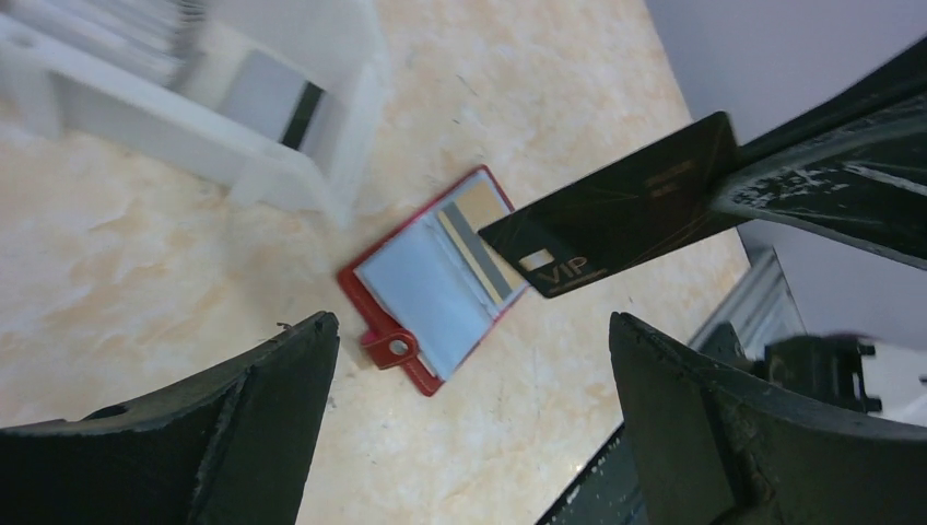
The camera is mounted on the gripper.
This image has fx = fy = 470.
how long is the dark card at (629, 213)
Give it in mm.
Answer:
80 mm end to end.
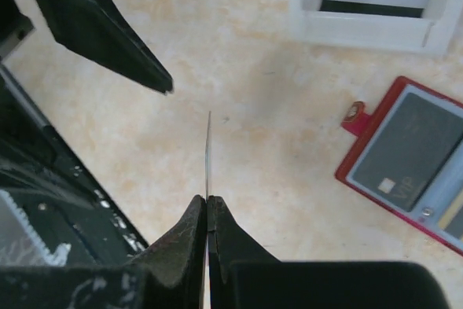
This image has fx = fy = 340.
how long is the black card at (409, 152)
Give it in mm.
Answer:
85 mm end to end.
